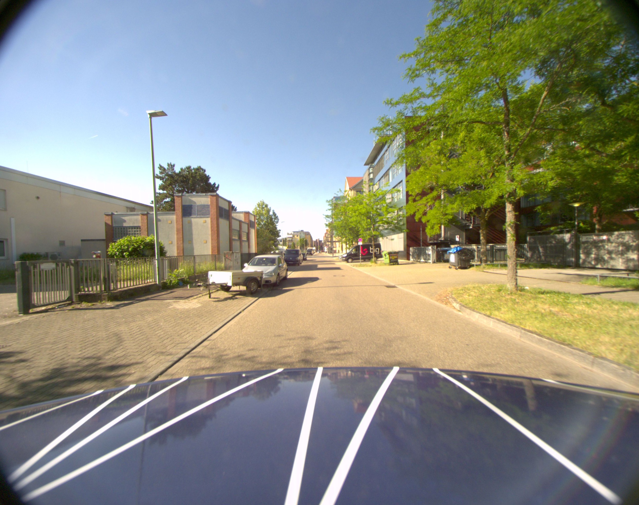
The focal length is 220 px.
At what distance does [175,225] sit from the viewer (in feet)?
58.2

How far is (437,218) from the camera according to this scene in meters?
14.1

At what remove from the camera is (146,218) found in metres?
17.6

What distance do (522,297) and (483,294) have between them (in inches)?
38.7

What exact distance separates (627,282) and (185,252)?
2416cm

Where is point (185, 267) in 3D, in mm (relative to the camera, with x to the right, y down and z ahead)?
(-6711, 621, 11085)

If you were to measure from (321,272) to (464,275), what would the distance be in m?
9.67

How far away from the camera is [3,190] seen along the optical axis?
54.3ft

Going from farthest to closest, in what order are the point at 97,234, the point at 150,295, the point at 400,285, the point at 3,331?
the point at 97,234, the point at 400,285, the point at 150,295, the point at 3,331

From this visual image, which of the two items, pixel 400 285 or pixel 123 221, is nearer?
pixel 400 285

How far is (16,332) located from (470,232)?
32859 mm

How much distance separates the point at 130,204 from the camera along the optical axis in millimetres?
27711

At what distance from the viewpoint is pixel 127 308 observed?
6678mm

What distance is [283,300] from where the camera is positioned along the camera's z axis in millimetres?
7999

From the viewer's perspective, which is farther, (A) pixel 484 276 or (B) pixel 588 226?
(B) pixel 588 226

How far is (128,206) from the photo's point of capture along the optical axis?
27.4 metres

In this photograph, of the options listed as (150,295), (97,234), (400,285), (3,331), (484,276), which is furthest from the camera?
(97,234)

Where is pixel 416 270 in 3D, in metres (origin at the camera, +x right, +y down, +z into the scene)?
(7.07, 1.13, 16.60)

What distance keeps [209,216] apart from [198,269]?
681cm

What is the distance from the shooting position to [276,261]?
1148 cm

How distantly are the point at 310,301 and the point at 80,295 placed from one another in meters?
7.08

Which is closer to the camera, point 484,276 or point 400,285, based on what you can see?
point 400,285

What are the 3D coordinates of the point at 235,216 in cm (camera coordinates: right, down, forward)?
(-983, -445, 2598)
